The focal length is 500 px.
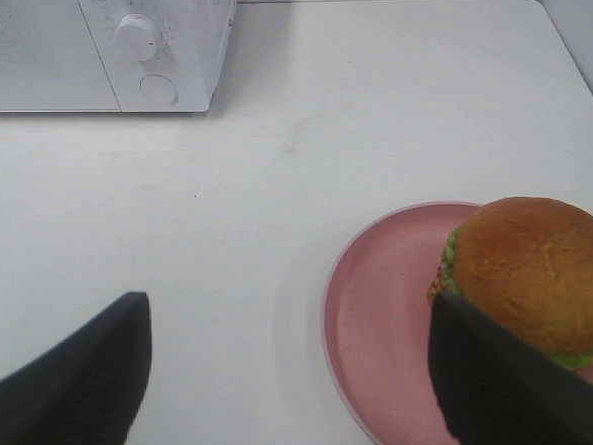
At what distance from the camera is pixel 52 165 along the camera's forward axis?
49.7 centimetres

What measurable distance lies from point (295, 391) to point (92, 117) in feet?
1.21

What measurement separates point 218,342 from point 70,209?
0.654ft

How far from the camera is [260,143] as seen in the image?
0.50 meters

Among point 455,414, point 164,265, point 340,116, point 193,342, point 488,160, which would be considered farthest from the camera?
point 340,116

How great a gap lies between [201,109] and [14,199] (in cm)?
19.4

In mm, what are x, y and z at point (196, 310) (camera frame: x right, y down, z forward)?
(-77, 67, 390)

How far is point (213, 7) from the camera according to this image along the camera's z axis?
0.52 m

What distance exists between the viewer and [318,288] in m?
0.40

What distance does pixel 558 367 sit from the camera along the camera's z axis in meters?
0.09

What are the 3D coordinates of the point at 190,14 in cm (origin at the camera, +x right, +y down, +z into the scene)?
(-9.3, -18.1, 43.2)

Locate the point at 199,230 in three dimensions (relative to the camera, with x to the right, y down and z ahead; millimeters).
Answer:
(-85, 7, 438)

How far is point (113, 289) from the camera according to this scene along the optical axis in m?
0.41

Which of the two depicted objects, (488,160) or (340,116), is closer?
(488,160)

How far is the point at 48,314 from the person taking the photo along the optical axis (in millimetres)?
394

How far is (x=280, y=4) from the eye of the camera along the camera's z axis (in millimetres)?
672

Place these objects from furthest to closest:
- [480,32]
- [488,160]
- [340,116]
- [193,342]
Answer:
[480,32] > [340,116] > [488,160] > [193,342]

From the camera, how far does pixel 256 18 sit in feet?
2.14

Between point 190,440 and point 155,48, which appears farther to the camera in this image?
point 155,48

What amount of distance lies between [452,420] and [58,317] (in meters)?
0.36

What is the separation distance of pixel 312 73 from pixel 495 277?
1.158 feet

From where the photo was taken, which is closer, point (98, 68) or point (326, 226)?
point (326, 226)

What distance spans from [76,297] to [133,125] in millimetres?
205
